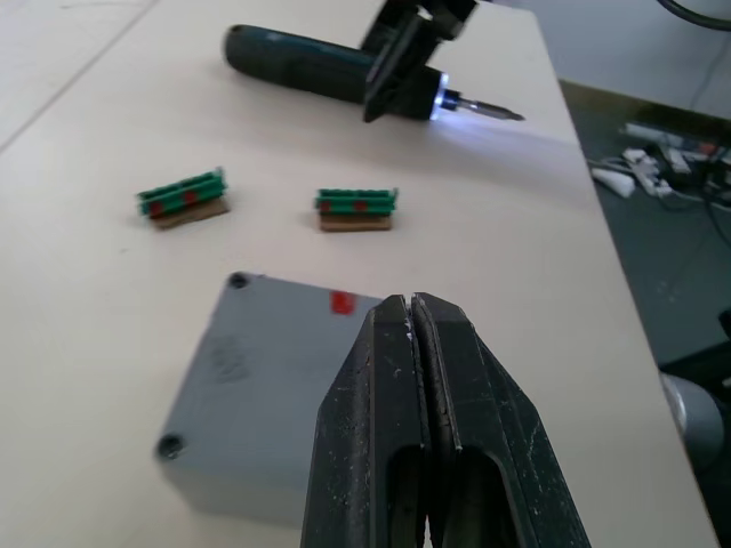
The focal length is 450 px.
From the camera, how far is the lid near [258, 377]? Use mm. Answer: 134mm
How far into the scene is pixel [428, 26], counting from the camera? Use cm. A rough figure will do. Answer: 25cm
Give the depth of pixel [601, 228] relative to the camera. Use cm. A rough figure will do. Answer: 28cm
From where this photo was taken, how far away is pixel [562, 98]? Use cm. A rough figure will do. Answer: 37cm
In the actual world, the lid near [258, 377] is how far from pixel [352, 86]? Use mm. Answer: 231mm
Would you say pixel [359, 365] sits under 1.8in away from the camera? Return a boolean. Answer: False
